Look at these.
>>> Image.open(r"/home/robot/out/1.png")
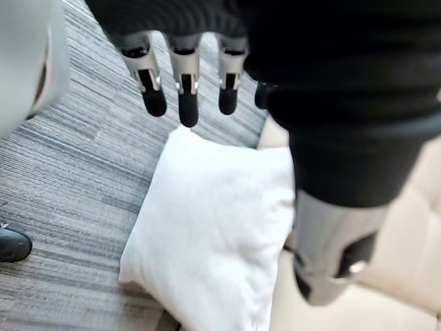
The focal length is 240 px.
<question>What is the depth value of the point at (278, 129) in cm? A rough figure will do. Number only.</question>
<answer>65</answer>
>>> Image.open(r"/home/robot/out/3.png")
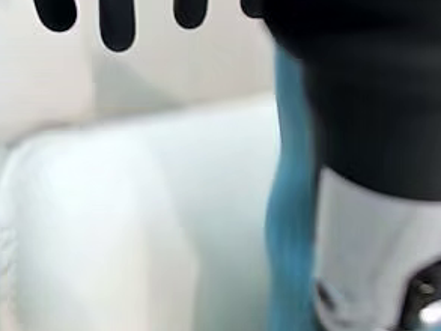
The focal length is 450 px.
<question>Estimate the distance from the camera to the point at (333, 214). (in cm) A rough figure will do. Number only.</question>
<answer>8</answer>
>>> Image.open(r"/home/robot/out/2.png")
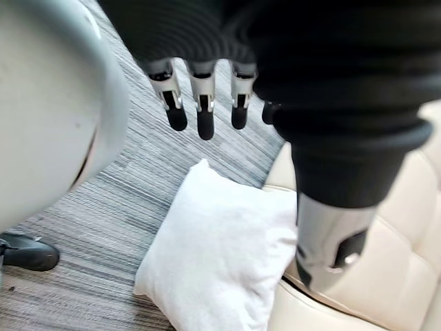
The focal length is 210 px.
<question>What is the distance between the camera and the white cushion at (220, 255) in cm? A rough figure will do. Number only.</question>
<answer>40</answer>
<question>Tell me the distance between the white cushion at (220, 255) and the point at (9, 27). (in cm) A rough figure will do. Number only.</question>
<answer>39</answer>
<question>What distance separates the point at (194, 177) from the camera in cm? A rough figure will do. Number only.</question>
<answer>57</answer>
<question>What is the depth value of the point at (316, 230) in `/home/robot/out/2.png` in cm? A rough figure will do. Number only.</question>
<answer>7</answer>
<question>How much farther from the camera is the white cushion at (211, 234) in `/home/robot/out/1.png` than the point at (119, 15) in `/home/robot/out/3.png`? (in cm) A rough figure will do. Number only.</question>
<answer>24</answer>
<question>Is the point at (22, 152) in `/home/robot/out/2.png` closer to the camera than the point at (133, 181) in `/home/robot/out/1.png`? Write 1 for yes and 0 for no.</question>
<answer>1</answer>
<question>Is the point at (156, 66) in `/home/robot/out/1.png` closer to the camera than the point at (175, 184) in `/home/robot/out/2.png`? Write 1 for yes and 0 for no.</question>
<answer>1</answer>
